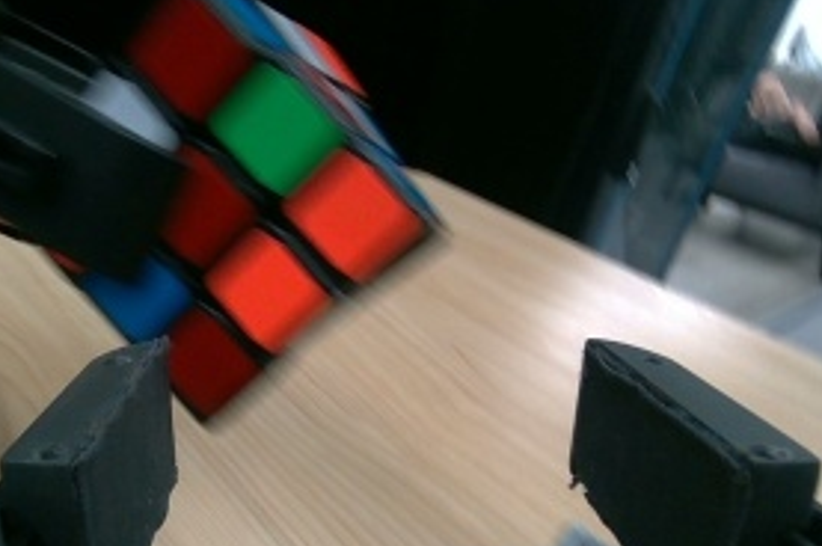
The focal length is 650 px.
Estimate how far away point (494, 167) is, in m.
1.421
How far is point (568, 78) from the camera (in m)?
1.273
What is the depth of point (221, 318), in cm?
11.9
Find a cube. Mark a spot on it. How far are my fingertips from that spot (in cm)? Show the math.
Where the fingertips would meet: pixel (372, 381), depth ≈ 11.2 cm
Cube: pixel (274, 179), depth ≈ 11.0 cm
Ahead = object depth - fingertip depth = 11.0 - 11.2 = -0.2 cm
Right of the fingertips ≈ -1.7 cm
Down from the fingertips ≈ -3.5 cm
Total distance = √(ahead² + right² + down²) = √((-0.2)² + (-1.7)² + (-3.5)²) = 3.9 cm
